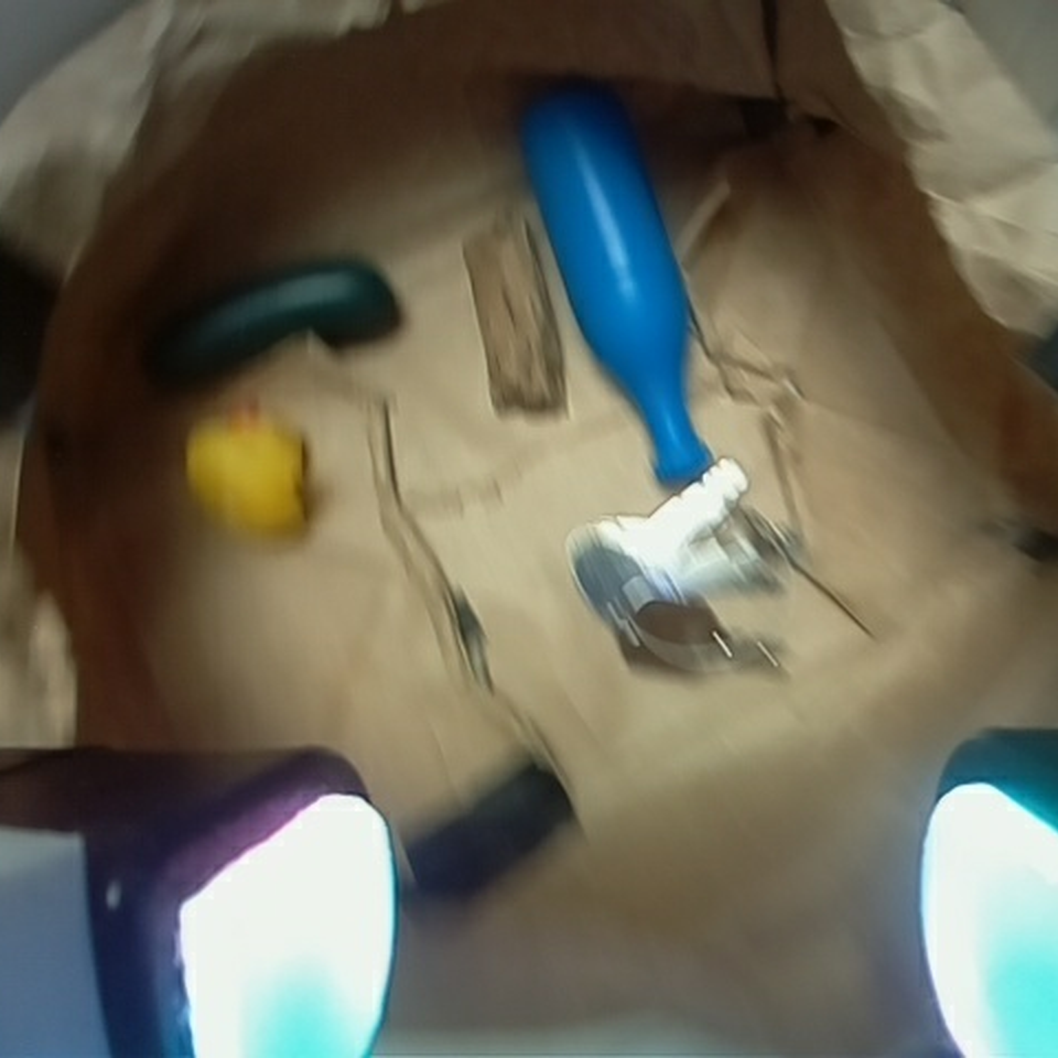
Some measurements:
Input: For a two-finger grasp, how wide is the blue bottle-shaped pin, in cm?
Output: 3.2cm
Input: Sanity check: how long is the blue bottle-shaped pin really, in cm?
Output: 11.8cm
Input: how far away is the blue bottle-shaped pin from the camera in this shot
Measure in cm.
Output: 20.3cm
